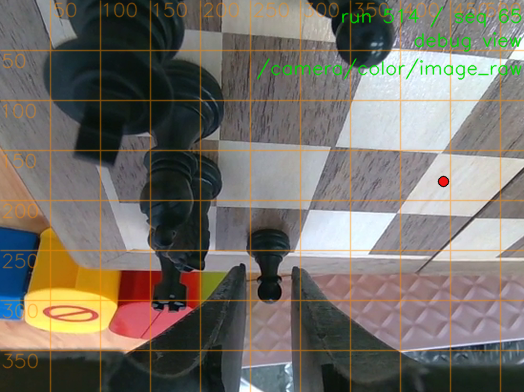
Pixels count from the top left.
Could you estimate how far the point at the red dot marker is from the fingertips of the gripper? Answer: 6.6 centimeters
